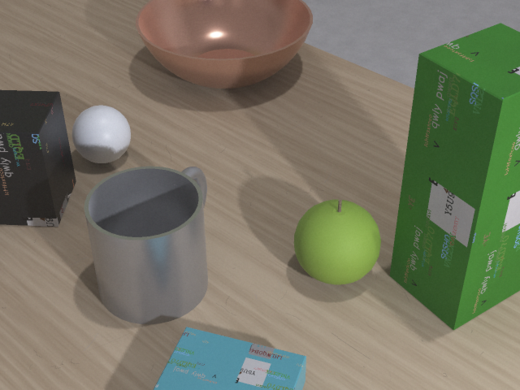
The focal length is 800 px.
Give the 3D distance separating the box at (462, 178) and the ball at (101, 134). 0.334m
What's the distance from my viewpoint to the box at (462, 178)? 0.506m
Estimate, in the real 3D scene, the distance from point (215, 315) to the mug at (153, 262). 0.072m
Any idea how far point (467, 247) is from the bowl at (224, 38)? 0.473m
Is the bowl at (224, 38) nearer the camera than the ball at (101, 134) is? no
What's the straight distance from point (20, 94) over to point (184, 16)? 0.297m
